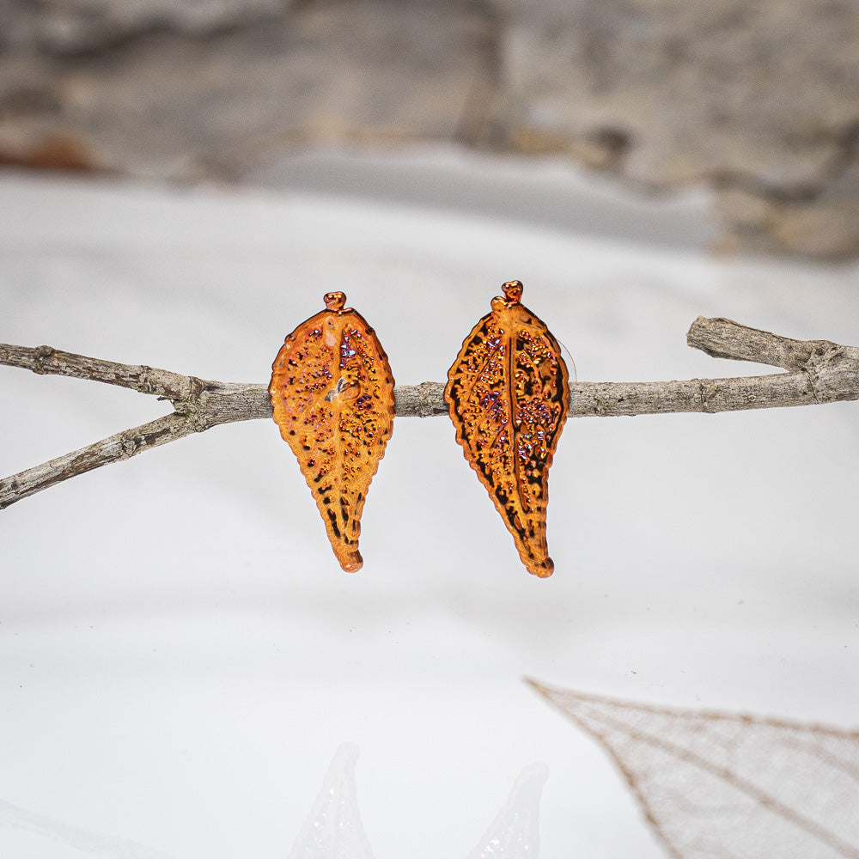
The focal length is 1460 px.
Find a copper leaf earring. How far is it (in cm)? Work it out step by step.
Position in the image: (511, 417)
Endpoints: (503, 285), (529, 571)
Apparent size = √((529 − 503)² + (571 − 285)²) = 287 px
True size ≈ 3.5 cm
Depth = focal length × true size ÷ apparent size = 1460 × 3.5 ÷ 287 = 17.8 cm
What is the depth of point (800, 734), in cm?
17.0
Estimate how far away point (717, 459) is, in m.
0.227
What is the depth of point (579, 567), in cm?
20.2
